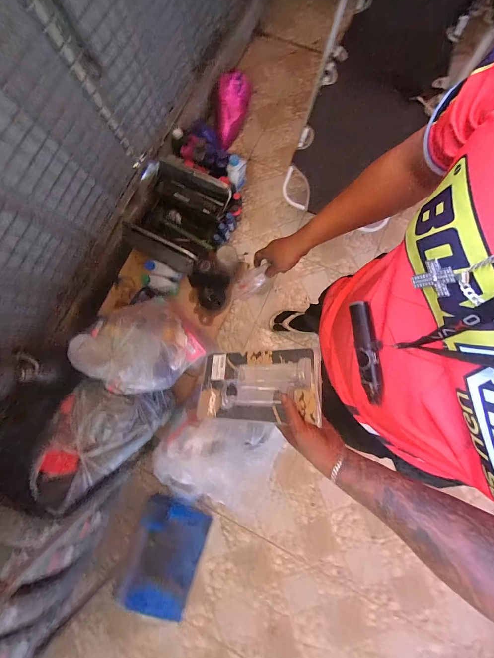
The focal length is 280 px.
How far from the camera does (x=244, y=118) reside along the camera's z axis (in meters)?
1.411

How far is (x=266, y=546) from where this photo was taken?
1.356 m

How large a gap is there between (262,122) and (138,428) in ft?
5.293

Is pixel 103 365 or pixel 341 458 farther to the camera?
pixel 103 365

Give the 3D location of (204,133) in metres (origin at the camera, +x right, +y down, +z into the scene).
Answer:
(-0.218, -1.012, 1.278)

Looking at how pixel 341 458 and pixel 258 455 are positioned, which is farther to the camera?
pixel 258 455

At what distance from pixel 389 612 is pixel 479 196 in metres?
1.661

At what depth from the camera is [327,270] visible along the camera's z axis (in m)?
1.399

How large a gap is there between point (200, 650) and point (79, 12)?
2261 mm

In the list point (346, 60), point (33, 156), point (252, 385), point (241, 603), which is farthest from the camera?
point (241, 603)

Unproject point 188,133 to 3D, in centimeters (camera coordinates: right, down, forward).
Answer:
(-29.0, -97.2, 122.5)

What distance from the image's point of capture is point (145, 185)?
1.230m

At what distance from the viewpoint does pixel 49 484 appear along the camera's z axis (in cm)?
88.1

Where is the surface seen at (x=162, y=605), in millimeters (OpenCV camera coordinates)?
(-331, 1025, 1296)

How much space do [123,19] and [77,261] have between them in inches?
34.71

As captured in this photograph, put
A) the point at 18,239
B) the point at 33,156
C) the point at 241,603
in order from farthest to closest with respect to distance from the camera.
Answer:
1. the point at 241,603
2. the point at 18,239
3. the point at 33,156

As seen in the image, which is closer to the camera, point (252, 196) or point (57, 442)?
point (57, 442)

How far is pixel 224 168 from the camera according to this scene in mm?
1204

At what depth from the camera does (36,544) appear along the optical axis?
0.810 meters

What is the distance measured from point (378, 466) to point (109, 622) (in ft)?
4.925

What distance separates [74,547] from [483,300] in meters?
1.211

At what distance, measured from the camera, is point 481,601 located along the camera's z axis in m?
0.340

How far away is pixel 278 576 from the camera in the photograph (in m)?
1.345
